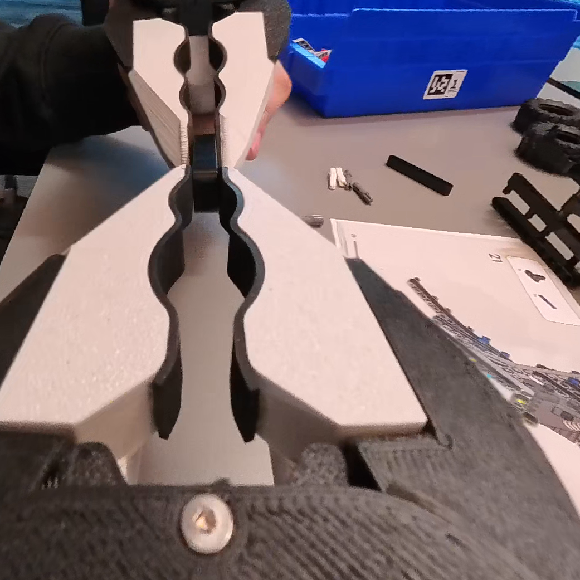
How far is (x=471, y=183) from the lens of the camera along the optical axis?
1.248ft

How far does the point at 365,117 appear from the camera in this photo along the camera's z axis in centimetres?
44.7

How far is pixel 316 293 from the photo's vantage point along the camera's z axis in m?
0.089

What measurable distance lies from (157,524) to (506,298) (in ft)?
0.876

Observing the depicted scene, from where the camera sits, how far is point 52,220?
258 mm

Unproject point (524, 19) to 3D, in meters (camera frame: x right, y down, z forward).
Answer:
(0.217, -0.257, 0.429)

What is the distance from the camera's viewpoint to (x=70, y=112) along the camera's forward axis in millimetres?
292

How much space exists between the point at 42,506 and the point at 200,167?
10.9 centimetres

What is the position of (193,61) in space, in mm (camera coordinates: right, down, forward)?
(-50, -121, 215)

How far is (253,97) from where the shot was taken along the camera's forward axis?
0.171 meters

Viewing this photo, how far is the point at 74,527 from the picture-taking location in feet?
0.168

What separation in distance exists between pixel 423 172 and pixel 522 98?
0.251m

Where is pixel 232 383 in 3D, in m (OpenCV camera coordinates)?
(-0.011, 0.016, 0.085)

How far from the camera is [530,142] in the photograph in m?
0.415

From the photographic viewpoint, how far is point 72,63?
0.902 feet
